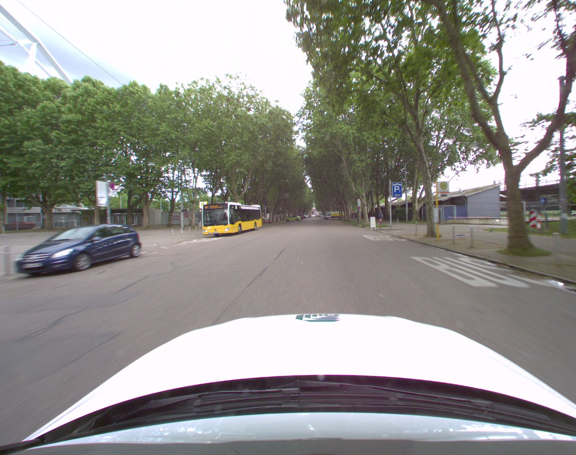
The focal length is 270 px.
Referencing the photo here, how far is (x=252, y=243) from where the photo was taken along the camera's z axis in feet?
52.6

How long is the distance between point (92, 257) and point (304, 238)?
1109 cm

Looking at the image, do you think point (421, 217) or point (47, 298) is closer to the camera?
point (47, 298)

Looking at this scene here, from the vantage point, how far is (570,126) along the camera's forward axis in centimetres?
808

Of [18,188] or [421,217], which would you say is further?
[18,188]

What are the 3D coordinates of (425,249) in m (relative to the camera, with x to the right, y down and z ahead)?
(6.07, 0.97, 11.24)

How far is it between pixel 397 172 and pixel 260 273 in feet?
178

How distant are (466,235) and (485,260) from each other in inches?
369

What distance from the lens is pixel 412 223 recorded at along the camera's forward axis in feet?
113

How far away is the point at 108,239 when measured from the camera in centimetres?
1115

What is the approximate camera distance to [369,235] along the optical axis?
65.6 ft

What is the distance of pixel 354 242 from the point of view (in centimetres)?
1452

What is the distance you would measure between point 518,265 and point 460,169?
39203mm

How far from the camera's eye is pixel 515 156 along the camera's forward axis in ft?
31.3

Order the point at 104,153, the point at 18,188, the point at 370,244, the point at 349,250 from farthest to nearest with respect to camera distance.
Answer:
the point at 18,188, the point at 104,153, the point at 370,244, the point at 349,250

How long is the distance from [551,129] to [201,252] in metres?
14.3

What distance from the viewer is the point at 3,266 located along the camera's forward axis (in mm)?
12081

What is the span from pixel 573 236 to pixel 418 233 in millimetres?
8204

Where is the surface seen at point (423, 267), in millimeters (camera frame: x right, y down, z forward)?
(3899, 1140, 7338)

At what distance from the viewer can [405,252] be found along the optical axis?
10.5 m

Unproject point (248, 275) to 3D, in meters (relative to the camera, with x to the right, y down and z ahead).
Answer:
(-0.95, 1.20, 7.03)

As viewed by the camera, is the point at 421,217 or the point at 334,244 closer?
the point at 334,244

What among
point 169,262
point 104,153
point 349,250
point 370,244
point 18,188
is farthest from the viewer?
point 18,188
